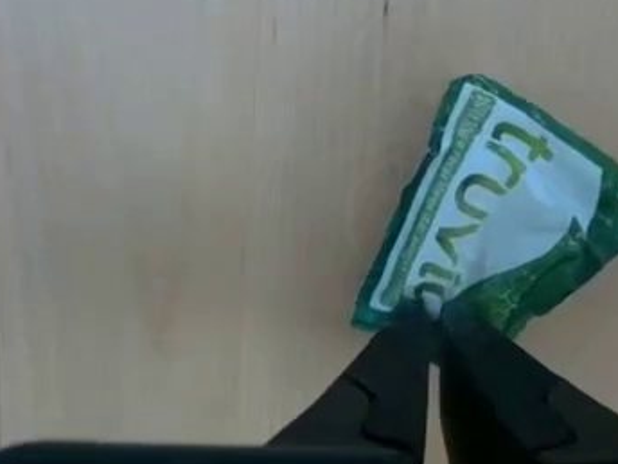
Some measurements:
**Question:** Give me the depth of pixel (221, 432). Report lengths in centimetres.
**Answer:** 11.4 centimetres

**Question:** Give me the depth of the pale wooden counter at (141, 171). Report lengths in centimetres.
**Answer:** 10.5 centimetres

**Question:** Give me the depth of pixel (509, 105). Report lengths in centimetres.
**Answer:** 8.9 centimetres

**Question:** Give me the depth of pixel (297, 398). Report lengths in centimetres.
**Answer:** 11.1 centimetres

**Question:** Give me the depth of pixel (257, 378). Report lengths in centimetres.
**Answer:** 11.1 centimetres

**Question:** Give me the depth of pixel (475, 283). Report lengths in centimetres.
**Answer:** 9.4 centimetres

